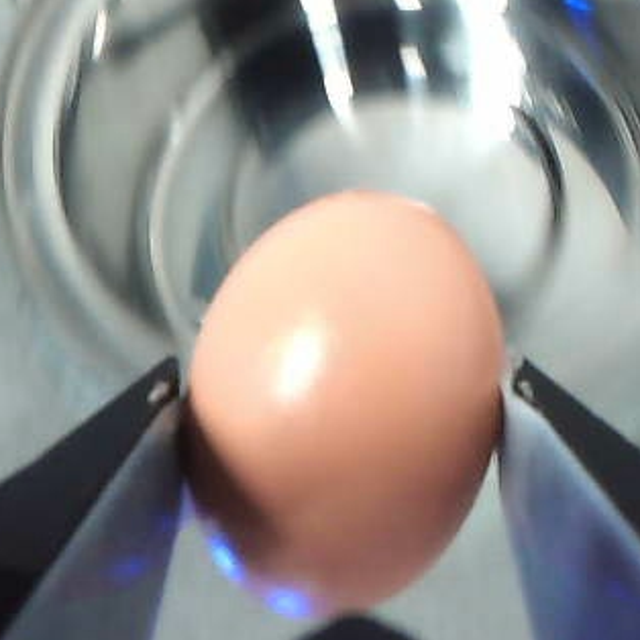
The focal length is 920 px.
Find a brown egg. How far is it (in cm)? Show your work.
Position in the image: (347, 414)
Endpoints: (332, 613), (358, 192)
Size in pixels = sqrt((358 - 332)^2 + (613 - 192)^2) = 422 px
Real size: about 5.3 cm
Depth = focal length * real size / size in pixels = 920 * 5.3 / 422 = 11.6 cm
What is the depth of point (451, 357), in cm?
11.1
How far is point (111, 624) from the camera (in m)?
0.097
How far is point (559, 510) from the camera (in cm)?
10.1
